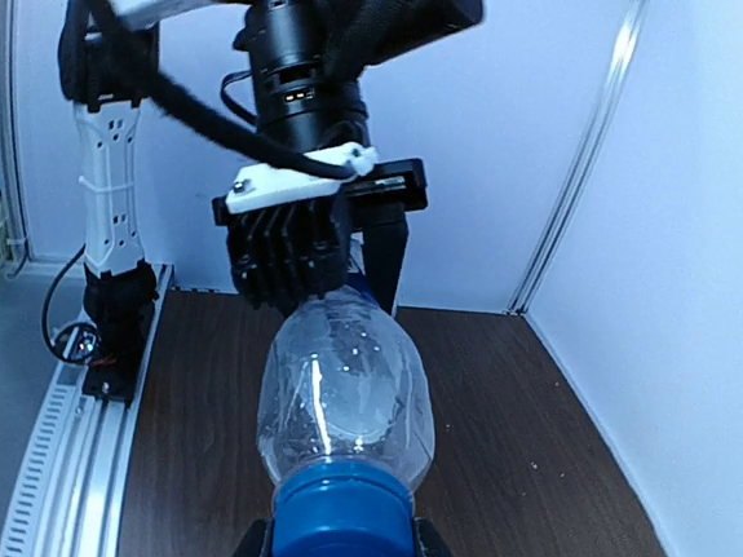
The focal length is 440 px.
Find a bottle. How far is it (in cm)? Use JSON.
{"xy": [345, 416], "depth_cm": 10.4}
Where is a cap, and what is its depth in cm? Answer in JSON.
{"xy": [343, 536], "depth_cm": 7.6}
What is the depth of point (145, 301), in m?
0.506
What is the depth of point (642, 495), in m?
0.520
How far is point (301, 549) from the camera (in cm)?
7.6
